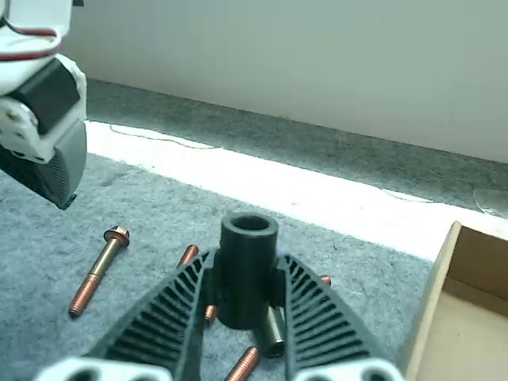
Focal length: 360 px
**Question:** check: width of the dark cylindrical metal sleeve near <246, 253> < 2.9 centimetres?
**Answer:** yes

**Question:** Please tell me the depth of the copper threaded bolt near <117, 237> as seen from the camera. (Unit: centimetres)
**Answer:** about 28.6 centimetres

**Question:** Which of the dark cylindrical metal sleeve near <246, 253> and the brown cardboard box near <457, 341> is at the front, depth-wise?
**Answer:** the dark cylindrical metal sleeve

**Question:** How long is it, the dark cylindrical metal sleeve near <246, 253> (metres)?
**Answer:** about 0.040 metres

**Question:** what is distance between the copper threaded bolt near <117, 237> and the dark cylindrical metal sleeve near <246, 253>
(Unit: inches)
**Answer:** about 8.0 inches

